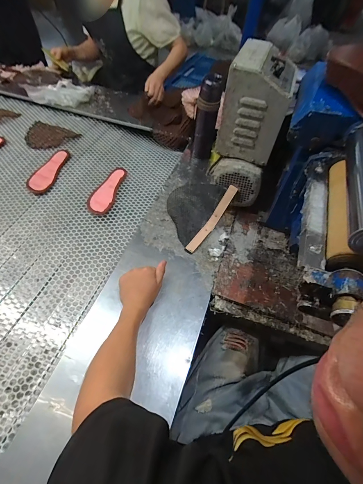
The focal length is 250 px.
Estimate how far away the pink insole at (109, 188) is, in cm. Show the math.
Endpoints: (126, 171), (91, 213)
Physical span ~ 18.2 cm
Span in the image = sqrt((126 - 91)**2 + (213 - 171)**2) = 55 px
Depth = focal length * physical span / span in the image = 250 * 18.2 / 55 = 82.7 cm
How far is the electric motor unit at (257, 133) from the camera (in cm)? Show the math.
Endpoints: (269, 41), (231, 205)
Physical span ~ 43.2 cm
Span in the image = sqrt((269 - 231)**2 + (205 - 41)**2) = 168 px
Depth = focal length * physical span / span in the image = 250 * 43.2 / 168 = 64.3 cm
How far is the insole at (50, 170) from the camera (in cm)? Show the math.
Endpoints: (69, 152), (30, 191)
Physical span ~ 19.0 cm
Span in the image = sqrt((69 - 30)**2 + (191 - 152)**2) = 55 px
Depth = focal length * physical span / span in the image = 250 * 19.0 / 55 = 86.4 cm
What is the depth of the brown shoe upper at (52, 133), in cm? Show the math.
Endpoints: (32, 125), (80, 137)
Physical span ~ 19.6 cm
Span in the image = sqrt((80 - 32)**2 + (137 - 125)**2) = 49 px
Depth = focal length * physical span / span in the image = 250 * 19.6 / 49 = 100.0 cm
